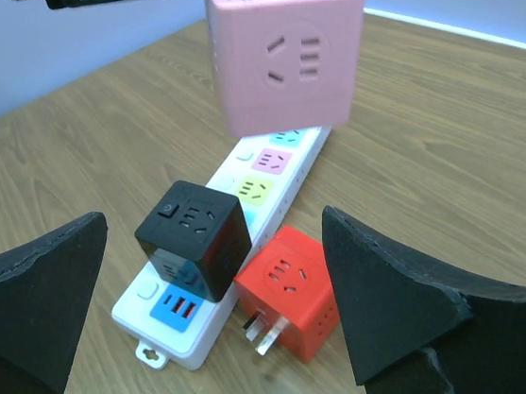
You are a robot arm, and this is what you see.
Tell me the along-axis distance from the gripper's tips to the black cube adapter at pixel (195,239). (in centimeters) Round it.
4
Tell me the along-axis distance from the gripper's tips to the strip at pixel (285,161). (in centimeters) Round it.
16
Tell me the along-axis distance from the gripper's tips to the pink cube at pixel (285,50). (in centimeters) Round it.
5
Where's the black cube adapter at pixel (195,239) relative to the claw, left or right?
left
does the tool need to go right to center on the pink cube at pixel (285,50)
Yep.
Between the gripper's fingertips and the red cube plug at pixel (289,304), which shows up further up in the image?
The gripper's fingertips.
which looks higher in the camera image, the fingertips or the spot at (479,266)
The fingertips.
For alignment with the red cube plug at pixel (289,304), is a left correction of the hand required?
Nope.
